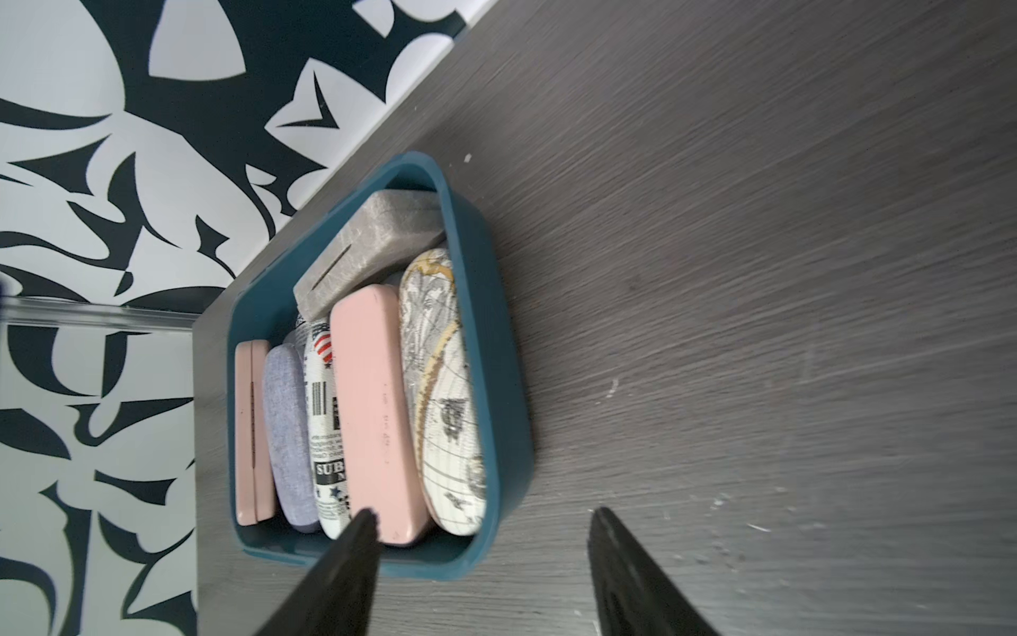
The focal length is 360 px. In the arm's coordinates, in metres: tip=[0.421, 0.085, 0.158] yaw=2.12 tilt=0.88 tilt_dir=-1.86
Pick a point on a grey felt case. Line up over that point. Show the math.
Grey felt case: pixel (284, 363)
Where the gripper would land: (647, 447)
Error right in the picture ≈ -0.289 m
Error up in the picture ≈ 0.047 m
Picture right, in the arm's axes = (cos(yaw), sin(yaw)) = (cos(2.12), sin(2.12)) = (-0.522, 0.853)
Picture up, in the arm's axes = (-sin(yaw), cos(yaw)) = (-0.853, -0.522)
Move = error right × picture right + error up × picture up = -0.289 × (-0.522, 0.853) + 0.047 × (-0.853, -0.522) = (0.111, -0.271) m
New position = tip + move = (0.421, 0.085) + (0.111, -0.271) = (0.532, -0.186) m
Length of the move = √(0.111² + (-0.271)²) = 0.293 m
Lined up to begin with (within 0.02 m)? 0.293 ≥ 0.02, so no
